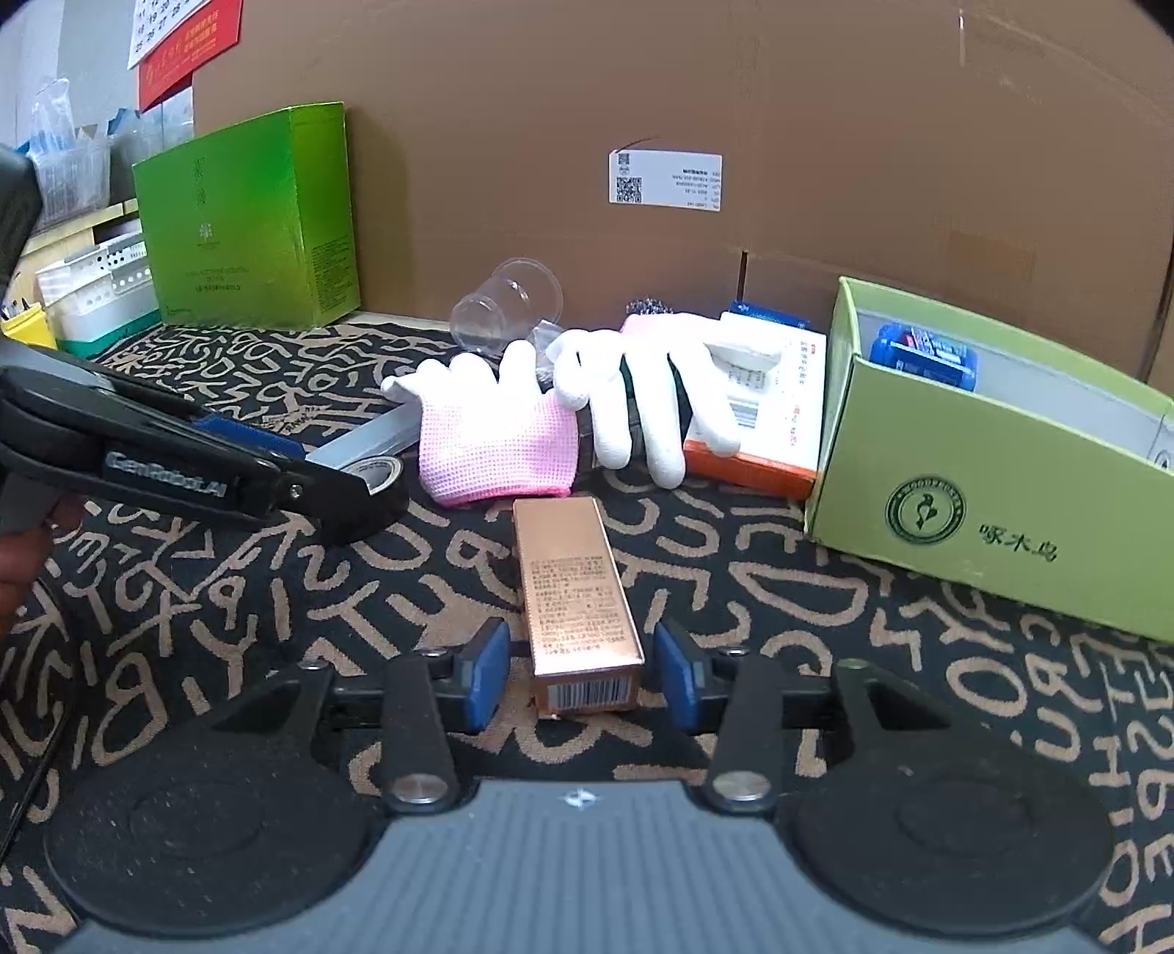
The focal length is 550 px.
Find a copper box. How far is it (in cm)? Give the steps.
Location: (577, 588)
Endpoints: (524, 610), (626, 598)
Span in pixels = sqrt((626 - 524)**2 + (610 - 598)**2) = 103 px
Actual span ~ 2.9 cm
Distance = focal length * actual span / span in pixels = 550 * 2.9 / 103 = 15.5 cm
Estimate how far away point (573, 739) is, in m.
0.152
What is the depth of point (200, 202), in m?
0.375
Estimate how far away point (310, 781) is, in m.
0.052
